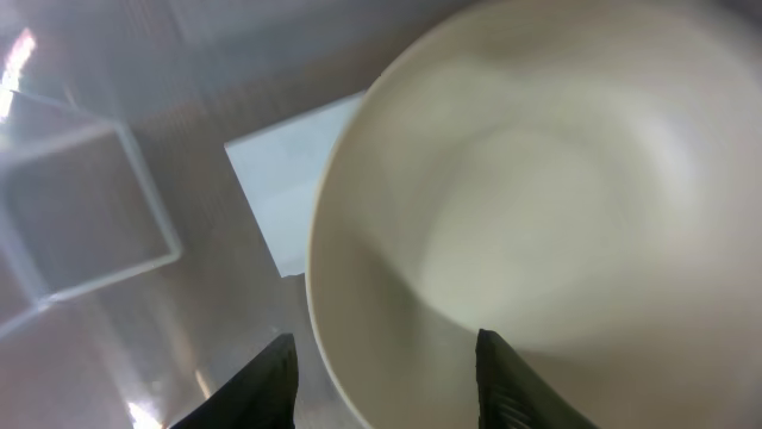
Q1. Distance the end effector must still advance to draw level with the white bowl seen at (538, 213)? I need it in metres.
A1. That'd be 0.111 m.

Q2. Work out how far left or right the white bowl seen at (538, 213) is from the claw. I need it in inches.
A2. My estimate is 3.3 in to the right.

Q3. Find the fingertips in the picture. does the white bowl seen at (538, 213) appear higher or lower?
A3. The white bowl seen at (538, 213) is higher in the picture.

